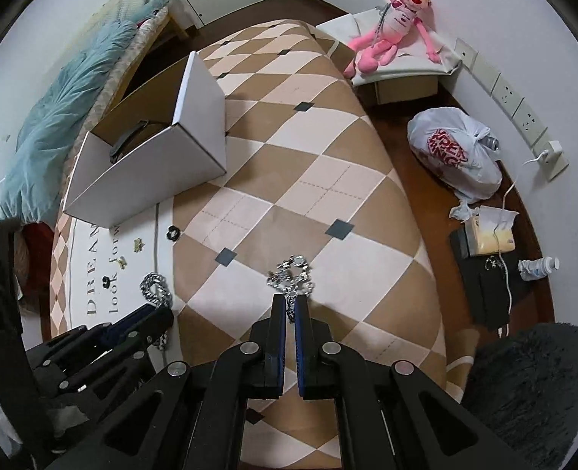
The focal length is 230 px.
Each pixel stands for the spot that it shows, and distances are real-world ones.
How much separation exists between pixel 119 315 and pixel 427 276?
0.274 metres

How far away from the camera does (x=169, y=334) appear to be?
0.534 ft

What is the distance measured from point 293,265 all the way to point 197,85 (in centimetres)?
16.5

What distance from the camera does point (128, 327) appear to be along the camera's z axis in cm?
12.7

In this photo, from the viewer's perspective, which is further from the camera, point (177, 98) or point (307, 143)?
point (177, 98)

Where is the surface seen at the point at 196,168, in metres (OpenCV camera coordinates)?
(-0.073, -0.053, 0.172)

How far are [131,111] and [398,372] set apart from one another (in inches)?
12.72

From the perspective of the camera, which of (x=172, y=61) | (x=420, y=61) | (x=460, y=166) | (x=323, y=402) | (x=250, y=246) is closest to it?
(x=323, y=402)

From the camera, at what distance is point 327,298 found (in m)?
0.139

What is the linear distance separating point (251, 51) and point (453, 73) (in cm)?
64.0

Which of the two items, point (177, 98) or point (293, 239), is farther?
point (177, 98)

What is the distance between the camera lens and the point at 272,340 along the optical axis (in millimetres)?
82

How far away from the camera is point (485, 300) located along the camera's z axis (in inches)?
16.17

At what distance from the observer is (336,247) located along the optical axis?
0.146 m

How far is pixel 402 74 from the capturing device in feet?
1.559

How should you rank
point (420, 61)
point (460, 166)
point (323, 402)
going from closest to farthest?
point (323, 402) → point (460, 166) → point (420, 61)

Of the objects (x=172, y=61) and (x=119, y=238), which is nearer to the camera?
(x=119, y=238)

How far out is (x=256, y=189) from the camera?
6.90 inches

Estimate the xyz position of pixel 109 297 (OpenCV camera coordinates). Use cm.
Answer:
(-19.7, 6.7, 19.5)

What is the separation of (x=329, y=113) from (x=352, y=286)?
0.460ft

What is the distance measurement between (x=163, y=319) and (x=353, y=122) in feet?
0.694

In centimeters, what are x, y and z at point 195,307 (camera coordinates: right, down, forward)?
(-7.1, 5.5, 16.2)

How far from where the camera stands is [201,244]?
17.6cm
